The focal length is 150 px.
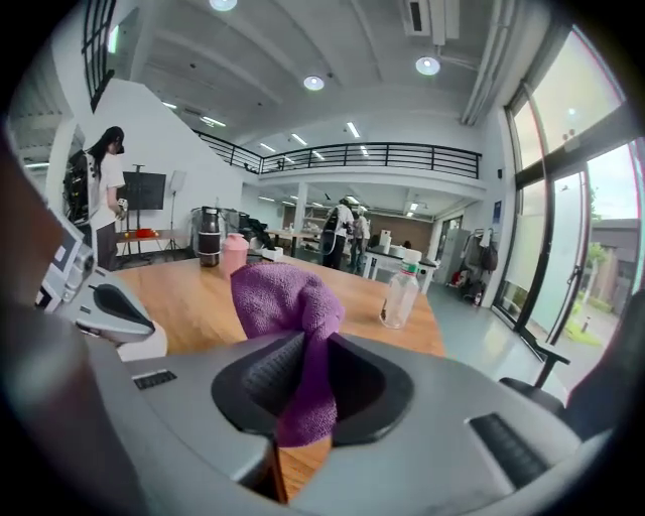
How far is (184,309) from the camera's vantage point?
0.946 feet

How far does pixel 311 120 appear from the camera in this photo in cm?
393.5

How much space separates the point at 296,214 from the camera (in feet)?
15.926

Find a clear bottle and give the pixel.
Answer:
(400, 295)

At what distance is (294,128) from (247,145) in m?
2.126

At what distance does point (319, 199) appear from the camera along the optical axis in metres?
5.409

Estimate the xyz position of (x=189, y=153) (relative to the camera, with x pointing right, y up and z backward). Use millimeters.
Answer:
(-2726, 2161, -2295)

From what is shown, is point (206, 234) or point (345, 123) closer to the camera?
point (206, 234)

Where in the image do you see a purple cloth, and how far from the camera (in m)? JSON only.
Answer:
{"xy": [286, 301], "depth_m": 0.116}

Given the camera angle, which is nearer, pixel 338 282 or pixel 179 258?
pixel 338 282

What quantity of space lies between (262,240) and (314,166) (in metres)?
3.051

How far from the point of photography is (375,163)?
146.01 inches

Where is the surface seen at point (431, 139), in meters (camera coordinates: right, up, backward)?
(2.949, 2.983, -2.804)

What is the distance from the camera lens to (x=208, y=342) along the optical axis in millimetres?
225

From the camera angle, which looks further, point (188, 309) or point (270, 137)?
point (270, 137)

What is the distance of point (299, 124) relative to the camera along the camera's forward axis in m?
4.116

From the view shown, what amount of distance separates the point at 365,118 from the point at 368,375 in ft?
17.702

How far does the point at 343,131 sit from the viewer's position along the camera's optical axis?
12.799 feet

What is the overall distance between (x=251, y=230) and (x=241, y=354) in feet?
10.561
